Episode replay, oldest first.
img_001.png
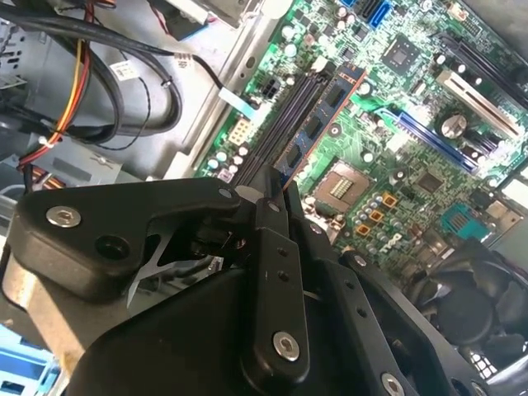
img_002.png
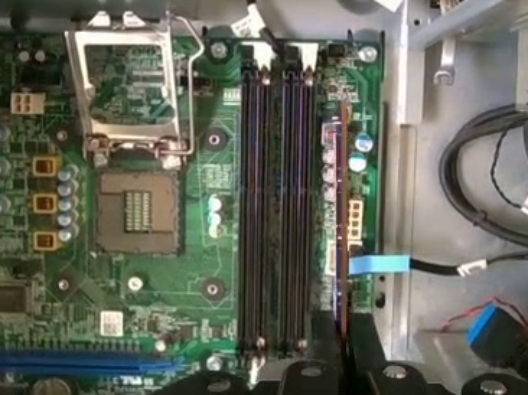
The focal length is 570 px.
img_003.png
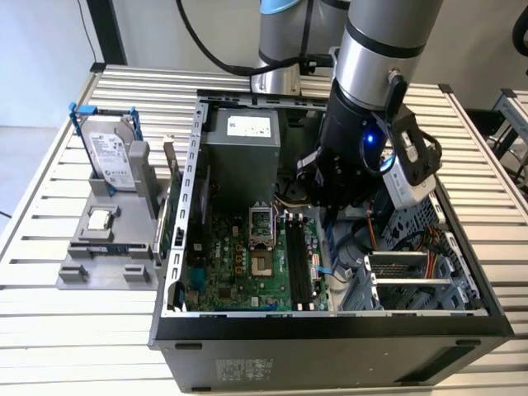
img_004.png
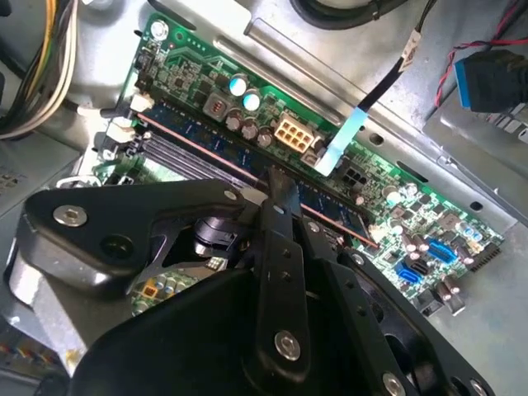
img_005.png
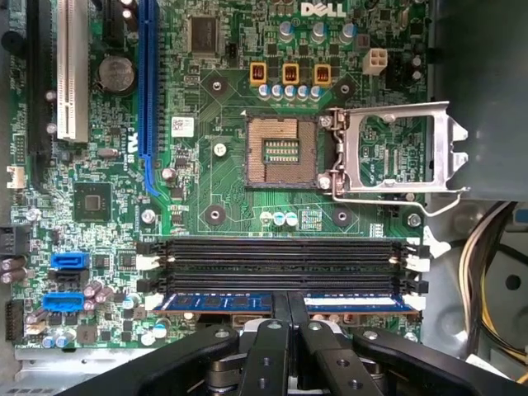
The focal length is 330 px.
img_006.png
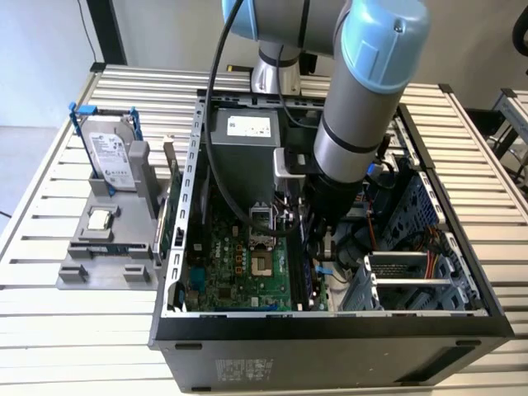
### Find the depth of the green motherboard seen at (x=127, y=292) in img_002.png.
~28.7 cm

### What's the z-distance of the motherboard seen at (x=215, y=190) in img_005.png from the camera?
~19.2 cm

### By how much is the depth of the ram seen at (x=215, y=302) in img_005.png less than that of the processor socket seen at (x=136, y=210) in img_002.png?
10.5 cm

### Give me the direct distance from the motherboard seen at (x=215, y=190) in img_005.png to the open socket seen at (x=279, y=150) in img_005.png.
~4.4 cm

